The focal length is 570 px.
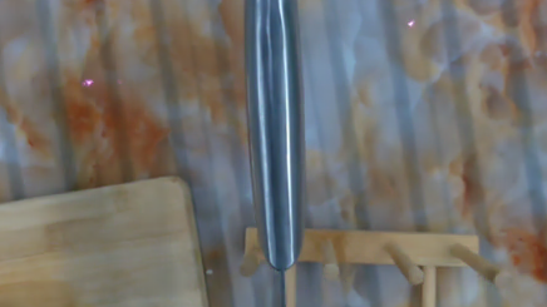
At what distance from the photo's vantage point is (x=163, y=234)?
1.276 ft

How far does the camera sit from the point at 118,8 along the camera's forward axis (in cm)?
41.6

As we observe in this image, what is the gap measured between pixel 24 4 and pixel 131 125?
0.116 meters

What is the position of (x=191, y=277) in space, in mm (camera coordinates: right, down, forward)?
(-56, 85, 386)

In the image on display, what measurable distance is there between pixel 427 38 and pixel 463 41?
0.99 inches

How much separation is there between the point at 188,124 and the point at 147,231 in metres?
0.081

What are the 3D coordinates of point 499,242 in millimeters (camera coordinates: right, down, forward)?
(158, 62, 388)

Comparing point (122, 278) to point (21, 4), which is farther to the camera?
point (21, 4)

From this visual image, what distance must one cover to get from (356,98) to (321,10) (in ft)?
0.218

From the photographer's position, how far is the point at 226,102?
0.407 metres

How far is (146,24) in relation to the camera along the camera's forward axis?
1.358ft

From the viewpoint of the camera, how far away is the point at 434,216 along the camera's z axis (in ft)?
1.287

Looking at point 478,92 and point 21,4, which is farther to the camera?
point 21,4

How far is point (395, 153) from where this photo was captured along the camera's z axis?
15.60 inches

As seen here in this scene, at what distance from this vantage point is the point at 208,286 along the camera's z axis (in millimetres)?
402

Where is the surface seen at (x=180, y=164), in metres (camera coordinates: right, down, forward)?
(-0.067, 0.008, 0.408)

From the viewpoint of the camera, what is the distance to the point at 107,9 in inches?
16.40

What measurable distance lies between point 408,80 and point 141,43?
0.191 m

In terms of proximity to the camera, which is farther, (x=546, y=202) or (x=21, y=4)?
(x=21, y=4)

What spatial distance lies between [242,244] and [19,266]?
0.507ft

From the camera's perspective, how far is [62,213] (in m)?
0.395
